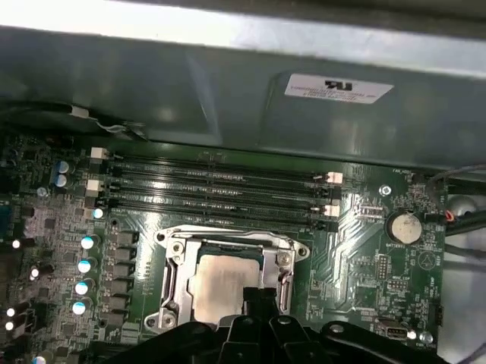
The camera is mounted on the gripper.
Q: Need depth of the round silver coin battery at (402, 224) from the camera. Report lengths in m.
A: 0.196 metres
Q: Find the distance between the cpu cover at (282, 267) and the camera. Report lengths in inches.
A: 7.6 inches
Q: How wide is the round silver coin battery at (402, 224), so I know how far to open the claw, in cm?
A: 2.0 centimetres
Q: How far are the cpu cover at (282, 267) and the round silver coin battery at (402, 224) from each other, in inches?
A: 3.3 inches
